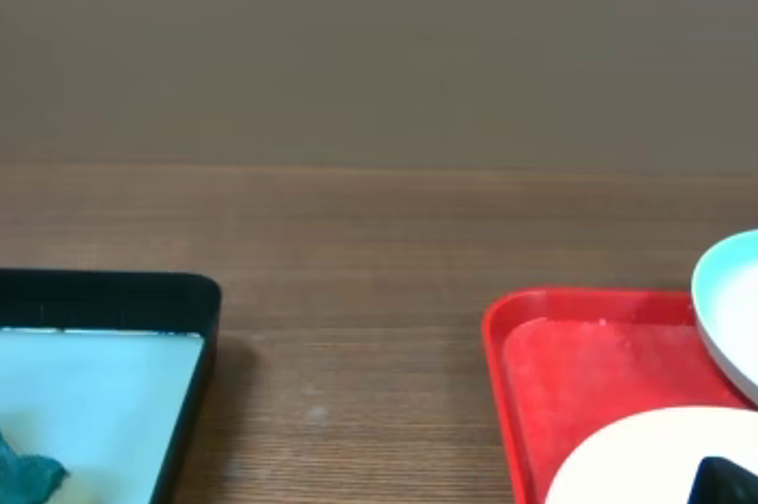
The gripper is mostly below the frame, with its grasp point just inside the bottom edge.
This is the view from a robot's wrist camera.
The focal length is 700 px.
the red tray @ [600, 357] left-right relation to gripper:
right
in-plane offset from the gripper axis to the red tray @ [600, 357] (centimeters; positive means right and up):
(14.4, -15.1)
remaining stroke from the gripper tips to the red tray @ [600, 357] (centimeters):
25.1
